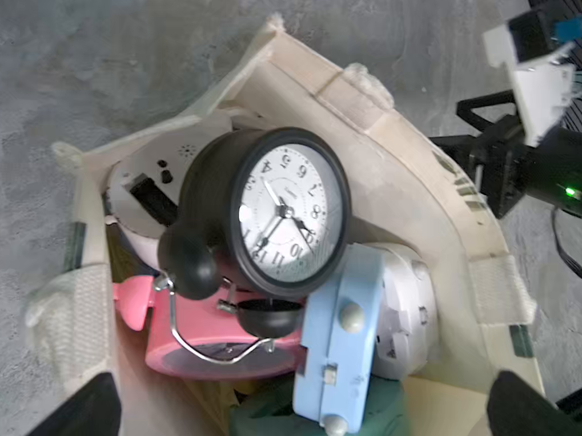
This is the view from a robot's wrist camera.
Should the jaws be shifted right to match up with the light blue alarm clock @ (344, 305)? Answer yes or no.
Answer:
yes
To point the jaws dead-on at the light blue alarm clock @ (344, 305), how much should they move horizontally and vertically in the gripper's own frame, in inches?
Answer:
0.8 to the right, 2.6 down
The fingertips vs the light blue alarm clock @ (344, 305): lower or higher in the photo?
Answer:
lower
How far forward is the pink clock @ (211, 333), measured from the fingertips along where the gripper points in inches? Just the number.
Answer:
3.6
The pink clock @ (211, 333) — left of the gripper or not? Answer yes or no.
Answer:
yes
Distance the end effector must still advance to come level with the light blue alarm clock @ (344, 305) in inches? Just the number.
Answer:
3.5
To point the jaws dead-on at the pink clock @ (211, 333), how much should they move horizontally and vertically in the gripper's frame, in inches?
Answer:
2.1 to the left, 3.5 down
